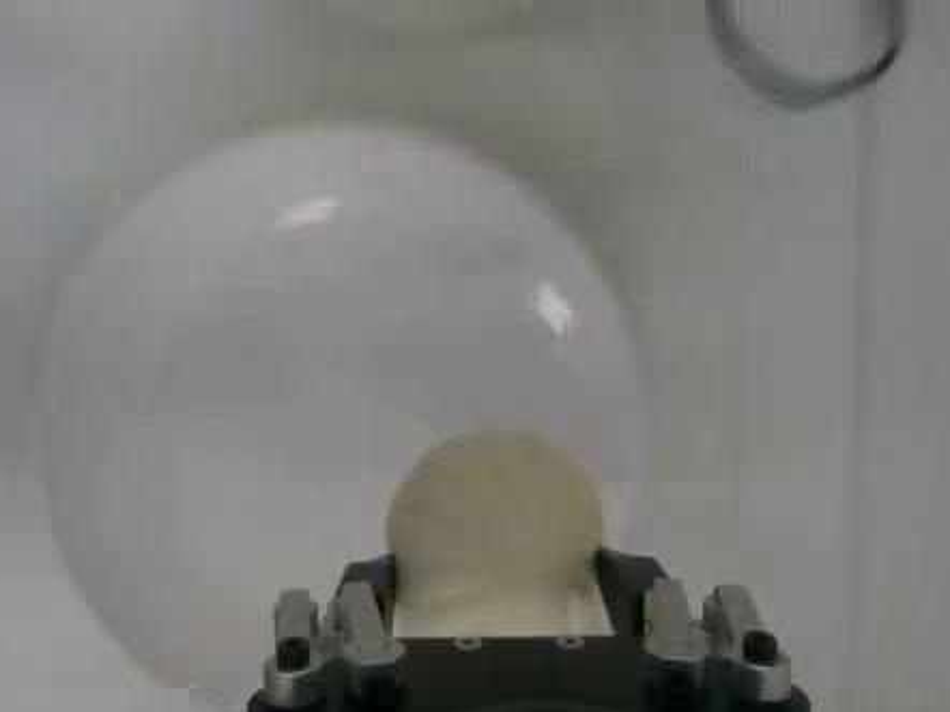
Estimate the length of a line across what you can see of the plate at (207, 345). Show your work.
Physical size ≈ 30.0 cm
Opposite edges: (50, 502), (598, 268)
Size in the image = √((598 − 50)² + (502 − 268)²) = 596 px
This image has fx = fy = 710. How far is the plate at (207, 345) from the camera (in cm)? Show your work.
Distance from the camera = focal length × physical size ÷ size in the image = 710 × 30.0 ÷ 596 = 35.7 cm
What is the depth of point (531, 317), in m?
0.401
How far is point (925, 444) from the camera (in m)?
0.497
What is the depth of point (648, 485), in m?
0.433
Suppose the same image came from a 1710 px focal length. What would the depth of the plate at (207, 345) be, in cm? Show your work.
Distance from the camera = focal length × physical size ÷ size in the image = 1710 × 30.0 ÷ 596 = 86.1 cm
